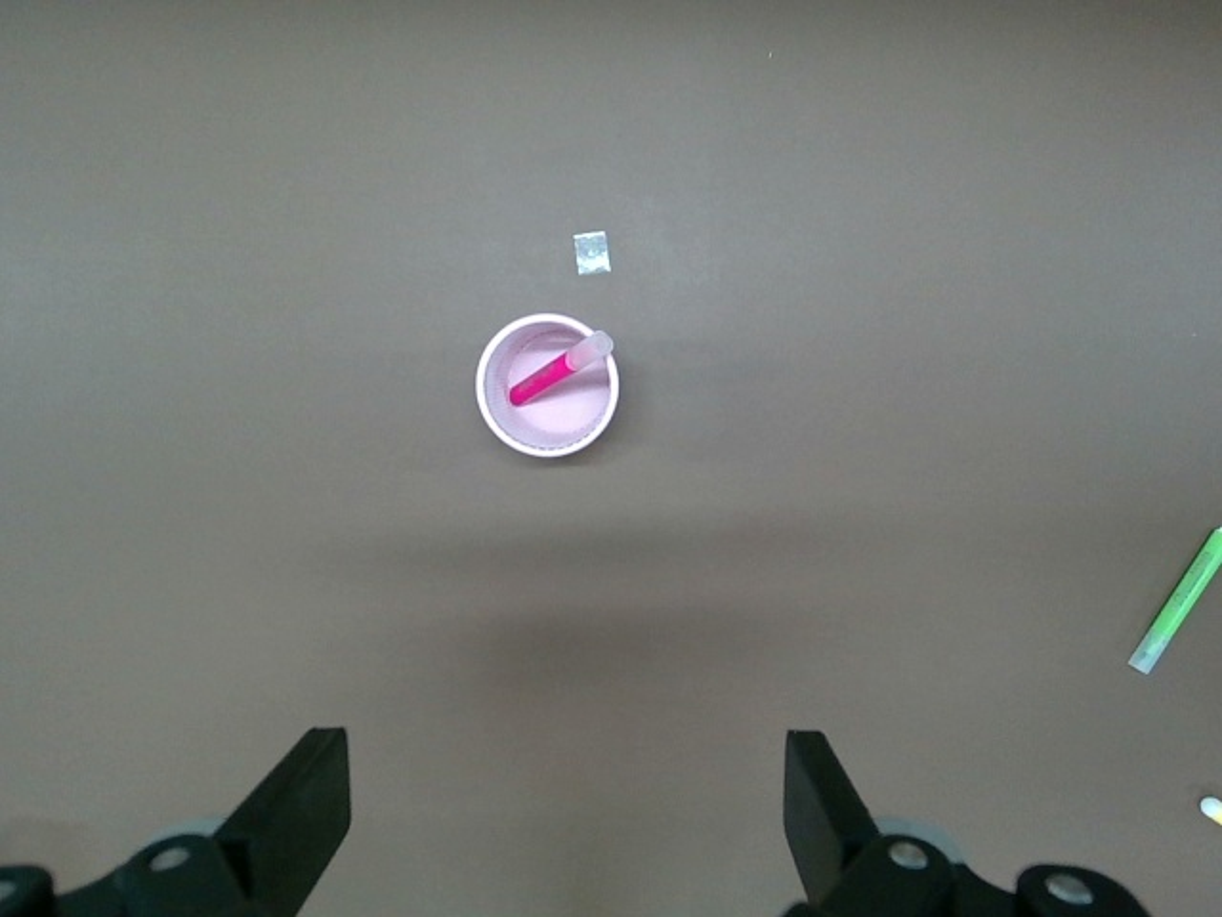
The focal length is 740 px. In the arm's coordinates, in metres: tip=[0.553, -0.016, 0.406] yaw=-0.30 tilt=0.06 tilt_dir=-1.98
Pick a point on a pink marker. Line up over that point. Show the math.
Pink marker: pixel (592, 348)
Spot straight below the gripper: (607, 468)
Offset right in the image ≈ -0.004 m
Offset up in the image ≈ 0.090 m
Image right, in the arm's axes = (cos(yaw), sin(yaw)) = (cos(-0.30), sin(-0.30)) = (0.955, -0.296)
Image up, in the arm's axes = (-sin(yaw), cos(yaw)) = (0.296, 0.955)
Move = offset right * image right + offset up * image up = -0.004 * (0.955, -0.296) + 0.090 * (0.296, 0.955) = (0.023, 0.087) m
Goal = tip + move = (0.553, -0.016) + (0.023, 0.087) = (0.576, 0.071) m
Length of the move = sqrt(0.023^2 + 0.087^2) = 0.090 m
Lined up before moving (within 0.02 m)? 0.090 >= 0.02, so no
